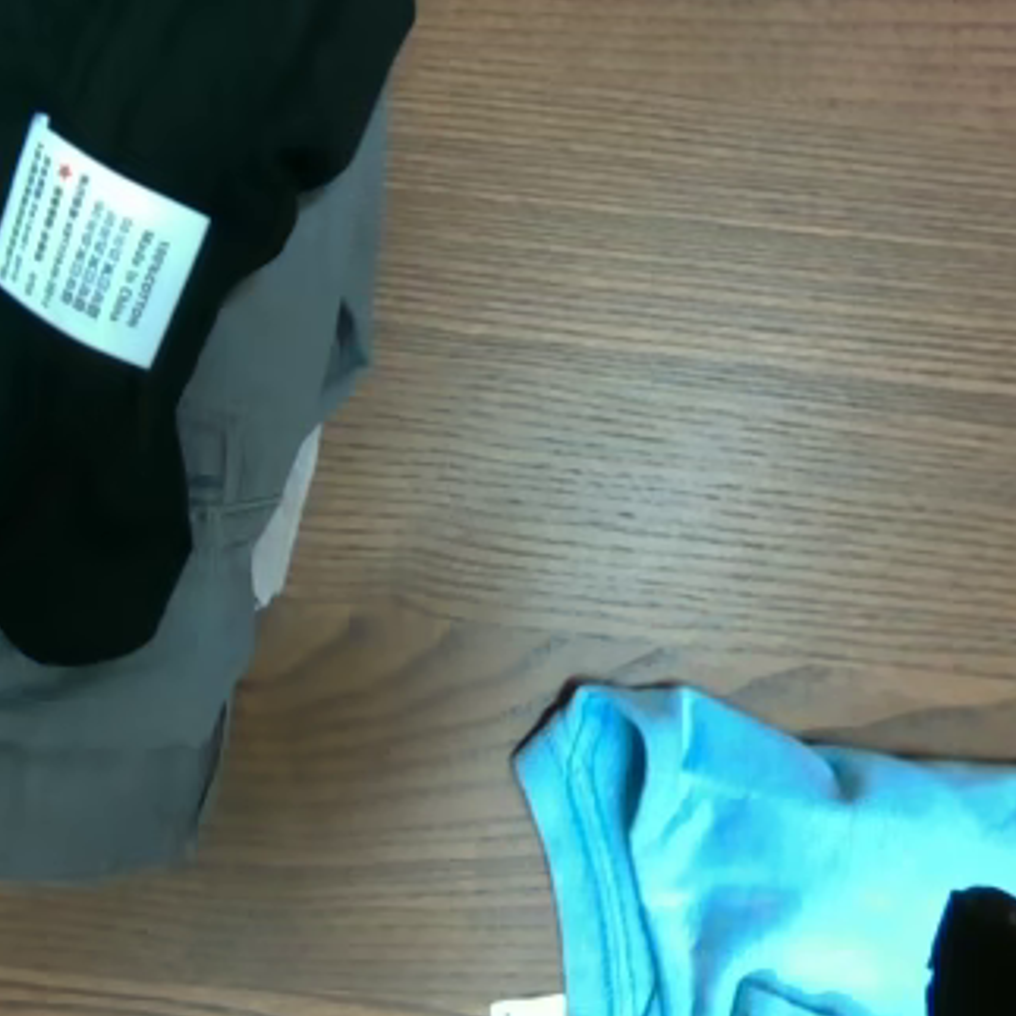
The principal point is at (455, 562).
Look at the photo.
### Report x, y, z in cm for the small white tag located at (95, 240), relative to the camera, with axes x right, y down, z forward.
(-5.3, -4.8, 15.1)

